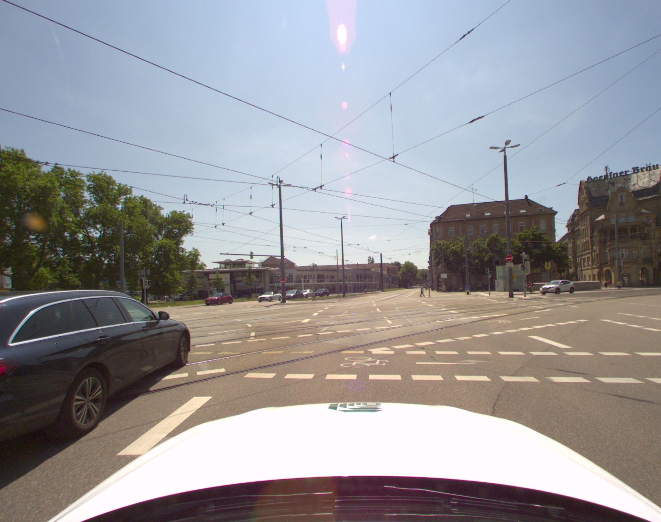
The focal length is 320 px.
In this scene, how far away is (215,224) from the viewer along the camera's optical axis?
20.7m

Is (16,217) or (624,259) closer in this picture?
(16,217)

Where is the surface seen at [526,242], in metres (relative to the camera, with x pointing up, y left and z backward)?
(3.19, -35.42, -56.13)

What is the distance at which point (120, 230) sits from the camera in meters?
47.9

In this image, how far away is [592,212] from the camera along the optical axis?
74639 millimetres

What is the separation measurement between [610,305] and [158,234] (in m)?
63.0

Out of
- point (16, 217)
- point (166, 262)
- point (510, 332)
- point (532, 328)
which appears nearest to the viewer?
point (510, 332)

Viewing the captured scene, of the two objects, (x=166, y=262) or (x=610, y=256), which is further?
(x=610, y=256)

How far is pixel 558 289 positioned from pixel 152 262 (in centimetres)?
5777

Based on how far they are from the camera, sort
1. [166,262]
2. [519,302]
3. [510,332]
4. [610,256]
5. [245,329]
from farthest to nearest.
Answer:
1. [610,256]
2. [166,262]
3. [519,302]
4. [245,329]
5. [510,332]

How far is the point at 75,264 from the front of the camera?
46309 mm

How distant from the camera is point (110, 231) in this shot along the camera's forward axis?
50.9 m

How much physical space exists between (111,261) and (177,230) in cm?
1134

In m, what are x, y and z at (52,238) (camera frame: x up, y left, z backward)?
(2.61, 34.71, -42.92)

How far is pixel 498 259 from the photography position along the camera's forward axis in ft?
221

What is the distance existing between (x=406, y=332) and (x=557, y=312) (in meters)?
9.00

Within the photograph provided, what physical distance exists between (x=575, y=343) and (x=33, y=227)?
5202 cm

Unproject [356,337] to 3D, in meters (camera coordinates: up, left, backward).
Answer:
(-2.13, -0.74, -8.87)

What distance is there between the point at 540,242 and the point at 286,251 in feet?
152

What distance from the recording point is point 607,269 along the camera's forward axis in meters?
64.6

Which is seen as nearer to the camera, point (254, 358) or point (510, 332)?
point (254, 358)

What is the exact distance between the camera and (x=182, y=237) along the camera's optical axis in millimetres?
63170

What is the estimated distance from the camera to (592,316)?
1230cm
